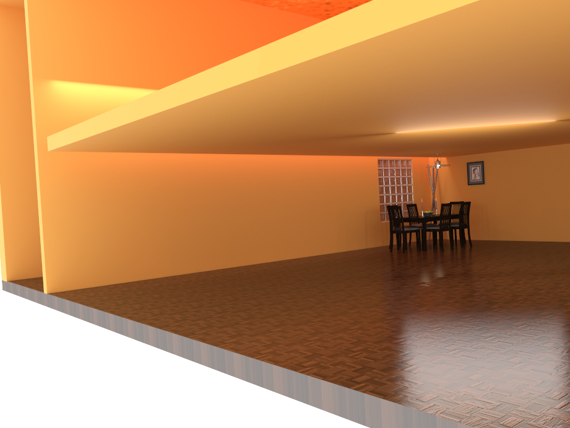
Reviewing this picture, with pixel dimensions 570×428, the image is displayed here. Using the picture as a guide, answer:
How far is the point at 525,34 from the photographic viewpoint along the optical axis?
8.78 feet

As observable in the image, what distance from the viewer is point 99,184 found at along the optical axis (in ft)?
23.6

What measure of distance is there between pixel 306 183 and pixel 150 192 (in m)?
2.96

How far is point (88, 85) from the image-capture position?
23.4ft

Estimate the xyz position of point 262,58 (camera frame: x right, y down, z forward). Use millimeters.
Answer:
(-130, -906, 3208)

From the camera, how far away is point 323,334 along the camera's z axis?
13.0ft

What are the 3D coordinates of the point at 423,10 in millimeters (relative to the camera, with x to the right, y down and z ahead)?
(587, -866, 2350)

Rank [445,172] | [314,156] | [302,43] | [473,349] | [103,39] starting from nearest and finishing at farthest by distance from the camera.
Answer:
[302,43] < [473,349] < [103,39] < [314,156] < [445,172]

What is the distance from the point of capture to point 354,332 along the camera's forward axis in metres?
3.99

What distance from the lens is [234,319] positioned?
4661 mm

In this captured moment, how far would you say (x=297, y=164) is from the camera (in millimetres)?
9421

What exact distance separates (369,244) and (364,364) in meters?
7.45

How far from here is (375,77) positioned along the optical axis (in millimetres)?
3418

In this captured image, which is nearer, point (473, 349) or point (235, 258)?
point (473, 349)

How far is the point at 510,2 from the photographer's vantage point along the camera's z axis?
2202 millimetres

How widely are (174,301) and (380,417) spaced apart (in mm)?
3416

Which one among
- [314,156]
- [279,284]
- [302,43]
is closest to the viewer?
[302,43]

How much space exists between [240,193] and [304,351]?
5.31 m

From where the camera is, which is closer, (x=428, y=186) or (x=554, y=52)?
(x=554, y=52)

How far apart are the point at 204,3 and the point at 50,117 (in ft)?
9.84

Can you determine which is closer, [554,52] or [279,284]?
[554,52]

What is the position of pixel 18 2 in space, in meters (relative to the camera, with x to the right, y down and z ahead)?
(-4.03, -3.19, 8.27)

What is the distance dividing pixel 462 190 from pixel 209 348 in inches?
338
